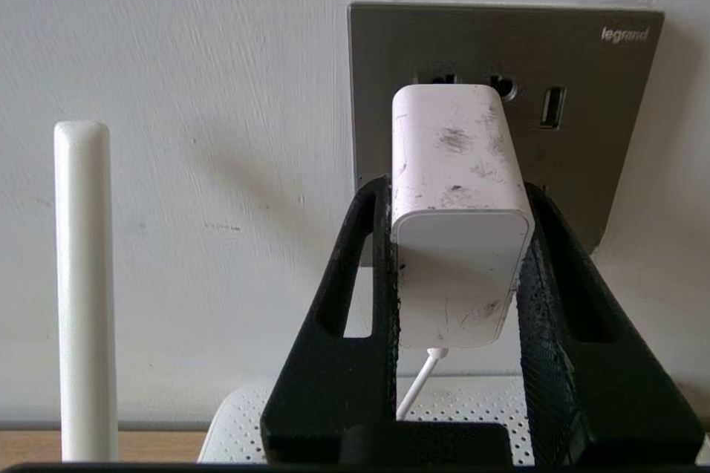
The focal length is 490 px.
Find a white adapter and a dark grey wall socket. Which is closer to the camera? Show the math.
White adapter: pixel (454, 163), depth ≈ 10.5 cm
Dark grey wall socket: pixel (588, 119), depth ≈ 14.7 cm
Comparison: 10.5 < 14.7
Closer: white adapter
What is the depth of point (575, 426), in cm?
7.0
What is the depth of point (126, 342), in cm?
20.5
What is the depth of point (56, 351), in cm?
20.7
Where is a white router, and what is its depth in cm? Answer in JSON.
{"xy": [235, 423], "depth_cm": 19.2}
